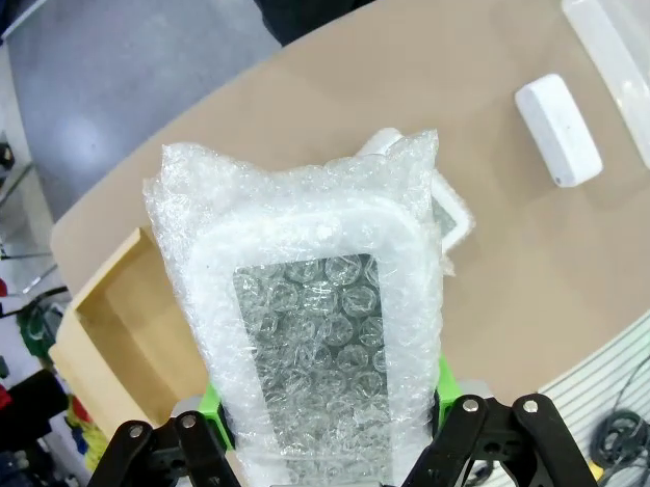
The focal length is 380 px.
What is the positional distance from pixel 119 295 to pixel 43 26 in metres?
2.126

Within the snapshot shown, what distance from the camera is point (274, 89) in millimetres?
473

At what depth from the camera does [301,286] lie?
9.8cm

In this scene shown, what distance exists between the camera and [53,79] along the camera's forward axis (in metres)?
1.502

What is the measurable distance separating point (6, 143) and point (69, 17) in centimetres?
80.1

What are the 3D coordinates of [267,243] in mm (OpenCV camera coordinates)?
(-14, 0, 94)

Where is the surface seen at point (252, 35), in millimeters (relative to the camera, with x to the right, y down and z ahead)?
(-304, -871, 1401)

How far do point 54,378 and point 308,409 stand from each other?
1818 millimetres

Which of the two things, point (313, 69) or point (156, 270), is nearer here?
point (313, 69)

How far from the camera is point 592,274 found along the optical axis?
443 mm

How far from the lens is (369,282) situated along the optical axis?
0.097 m

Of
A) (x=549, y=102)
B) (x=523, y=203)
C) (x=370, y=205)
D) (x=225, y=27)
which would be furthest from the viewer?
(x=225, y=27)

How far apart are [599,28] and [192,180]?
53.2 cm

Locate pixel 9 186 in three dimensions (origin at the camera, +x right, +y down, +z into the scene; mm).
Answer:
(-1795, -336, 1600)

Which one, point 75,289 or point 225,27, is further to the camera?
point 225,27

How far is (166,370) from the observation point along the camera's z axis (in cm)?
53.3

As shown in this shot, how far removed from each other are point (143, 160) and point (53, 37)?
1.890 metres

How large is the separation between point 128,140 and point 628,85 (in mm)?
1706

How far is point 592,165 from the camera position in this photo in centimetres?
36.5

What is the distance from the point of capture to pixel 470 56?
1.430 ft

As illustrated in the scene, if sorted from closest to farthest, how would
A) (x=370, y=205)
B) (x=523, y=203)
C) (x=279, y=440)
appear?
(x=370, y=205) < (x=279, y=440) < (x=523, y=203)

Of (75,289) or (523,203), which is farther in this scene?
(75,289)

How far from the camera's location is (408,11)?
439 millimetres
